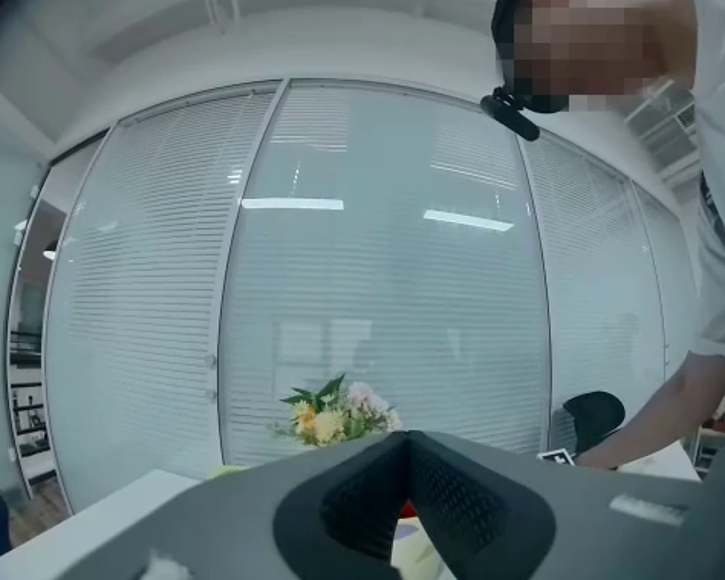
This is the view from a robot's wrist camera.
[request] Tell me the distance from the camera to the spot at pixel [444, 166]. A rough figure will do. Write numbers in words.
[reply] thirty-two inches
[request] Which one's further back, the spot at pixel [583, 150] or the spot at pixel [273, 305]?
[reply] the spot at pixel [583, 150]
[request] Which sits in front relative to the camera, the spot at pixel [399, 106] or the spot at pixel [421, 368]?
[reply] the spot at pixel [421, 368]
[request] In this picture, how far from the camera is the spot at pixel [510, 394]? A rough figure will do. Write numbers in words.
[reply] twenty-four inches
[request] What's the distance to the spot at pixel [227, 260] from the camera position? A rough figure will do. Write numbers in words.
[reply] twenty-seven inches
[request] In three-dimensional space, how far apart are the spot at pixel [399, 106] and the spot at pixel [444, 166]? A rough figure will do. Write numbers in words.
[reply] fifteen inches
